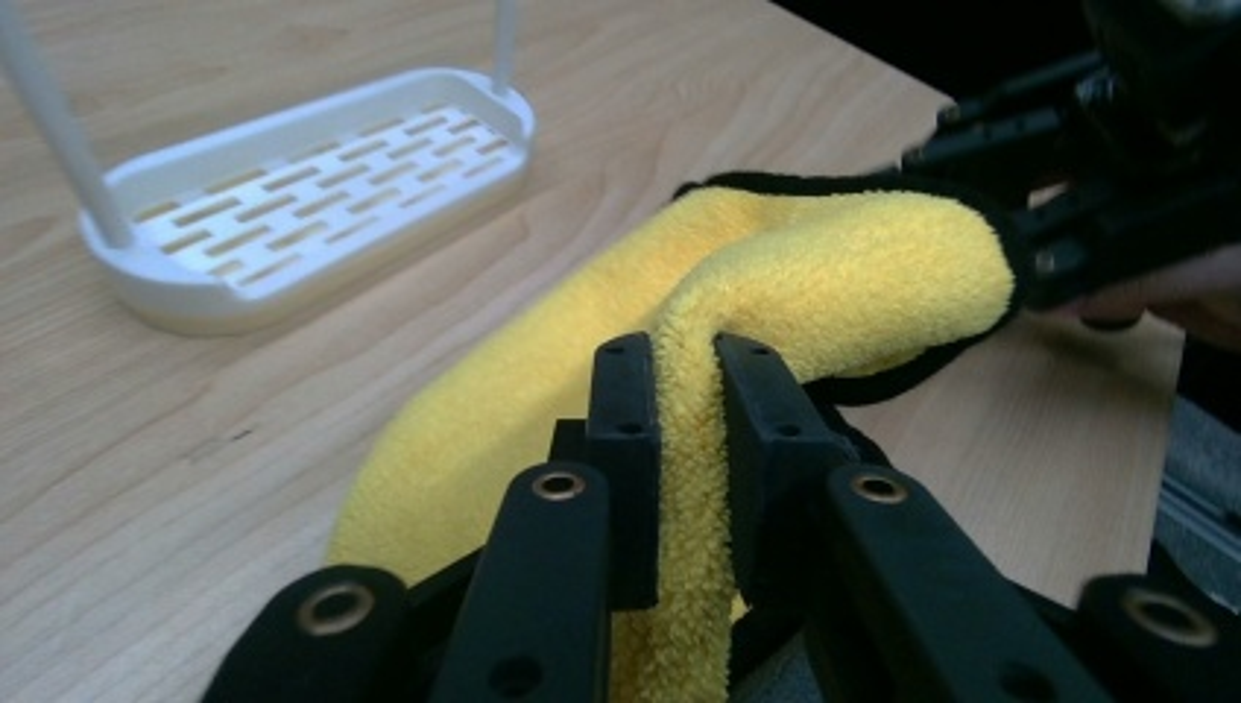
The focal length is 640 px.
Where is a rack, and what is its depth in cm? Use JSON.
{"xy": [294, 188], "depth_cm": 23.4}
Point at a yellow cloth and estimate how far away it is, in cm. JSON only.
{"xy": [820, 265], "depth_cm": 11.9}
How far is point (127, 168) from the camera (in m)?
0.202
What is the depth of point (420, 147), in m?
0.265
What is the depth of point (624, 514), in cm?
7.9
